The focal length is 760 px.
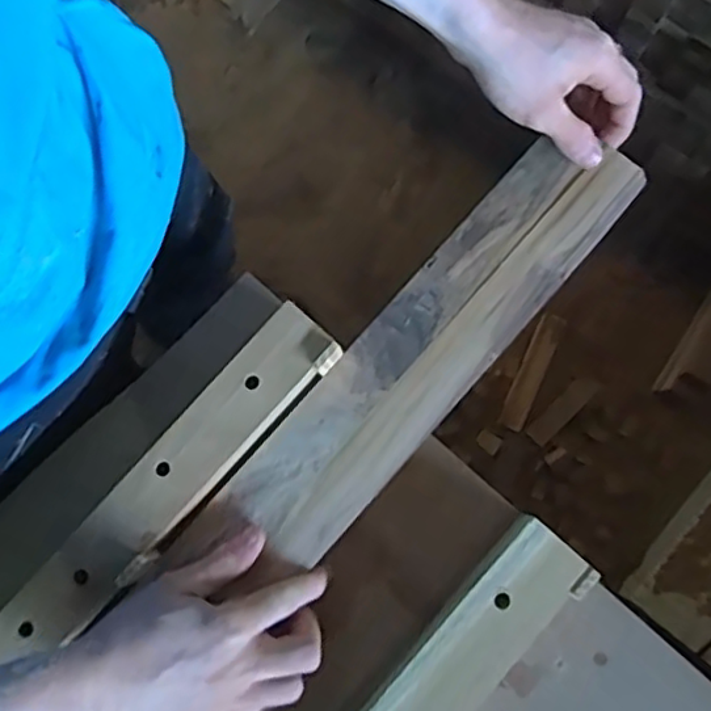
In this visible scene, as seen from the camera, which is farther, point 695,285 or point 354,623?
point 695,285

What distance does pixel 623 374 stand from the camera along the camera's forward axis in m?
1.32

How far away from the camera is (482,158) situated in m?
1.34

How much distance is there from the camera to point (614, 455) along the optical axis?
1282mm

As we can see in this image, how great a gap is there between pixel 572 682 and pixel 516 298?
249mm

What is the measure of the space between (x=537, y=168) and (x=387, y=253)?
0.82 metres

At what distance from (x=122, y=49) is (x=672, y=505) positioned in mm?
1109

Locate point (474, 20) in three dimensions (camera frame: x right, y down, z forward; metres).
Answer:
(0.068, -0.193, 0.434)

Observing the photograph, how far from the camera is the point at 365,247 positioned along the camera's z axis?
4.412 feet

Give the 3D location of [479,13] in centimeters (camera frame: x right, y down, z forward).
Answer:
(7.1, -19.5, 43.2)

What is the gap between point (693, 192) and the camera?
112.6 cm

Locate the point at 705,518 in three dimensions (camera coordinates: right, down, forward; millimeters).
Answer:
(540, 252, 1169)

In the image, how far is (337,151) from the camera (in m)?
1.42

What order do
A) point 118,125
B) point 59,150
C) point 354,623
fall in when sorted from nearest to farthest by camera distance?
point 59,150, point 118,125, point 354,623

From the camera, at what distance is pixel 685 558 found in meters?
1.15

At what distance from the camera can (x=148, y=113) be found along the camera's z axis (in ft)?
1.52

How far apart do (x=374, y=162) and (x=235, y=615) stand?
110.0cm

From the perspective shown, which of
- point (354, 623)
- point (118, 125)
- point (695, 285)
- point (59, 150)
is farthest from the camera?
point (695, 285)

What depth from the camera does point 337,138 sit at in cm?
142.5

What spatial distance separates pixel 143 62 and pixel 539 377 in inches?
39.08

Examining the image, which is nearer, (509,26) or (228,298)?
(509,26)

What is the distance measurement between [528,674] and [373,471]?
0.533 ft

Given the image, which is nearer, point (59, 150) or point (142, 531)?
point (59, 150)
